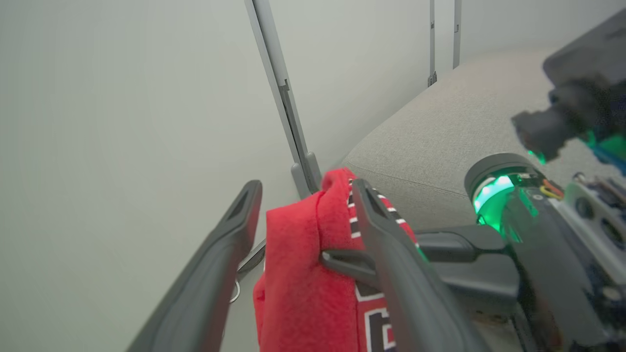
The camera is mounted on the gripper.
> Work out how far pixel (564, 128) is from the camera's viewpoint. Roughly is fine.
~8 centimetres
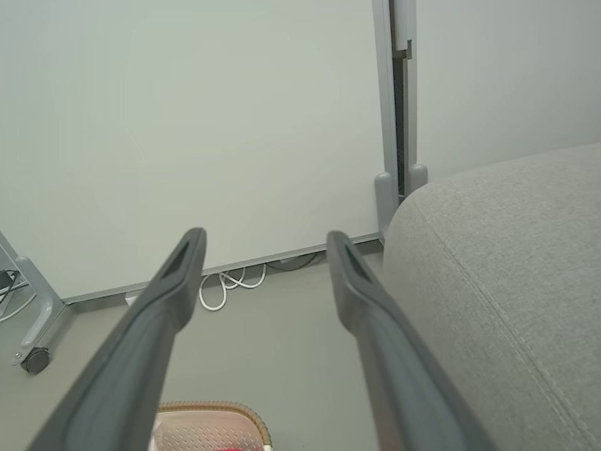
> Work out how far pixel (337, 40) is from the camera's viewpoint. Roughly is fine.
~58 centimetres
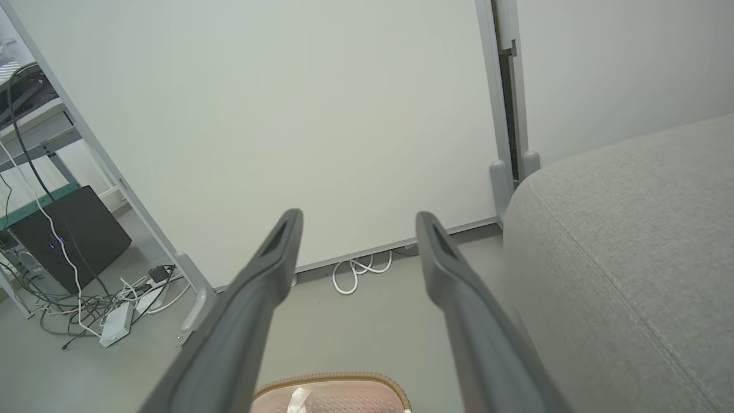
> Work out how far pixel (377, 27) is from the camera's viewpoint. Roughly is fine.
~59 centimetres
